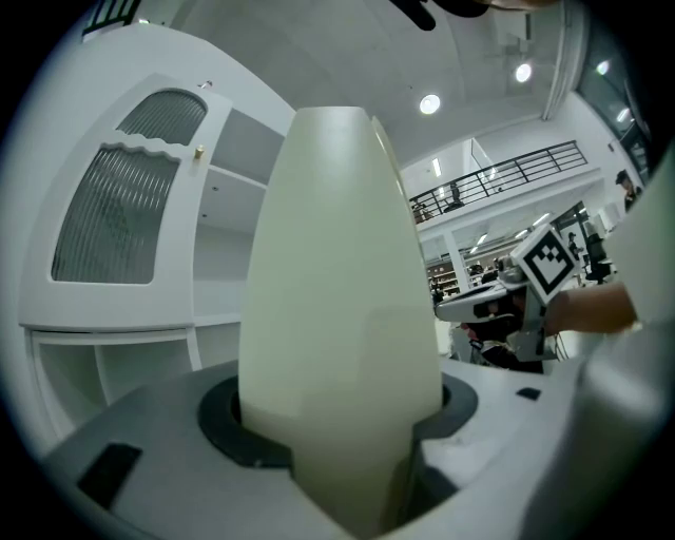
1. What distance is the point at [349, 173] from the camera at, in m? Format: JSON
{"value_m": 0.077}
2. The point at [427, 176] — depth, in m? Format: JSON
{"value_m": 4.132}
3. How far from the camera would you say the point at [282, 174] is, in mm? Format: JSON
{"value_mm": 81}
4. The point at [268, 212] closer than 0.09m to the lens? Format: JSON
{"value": true}
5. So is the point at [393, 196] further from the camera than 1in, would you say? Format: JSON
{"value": true}
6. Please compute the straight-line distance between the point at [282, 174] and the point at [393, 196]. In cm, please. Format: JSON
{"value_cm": 6.4}
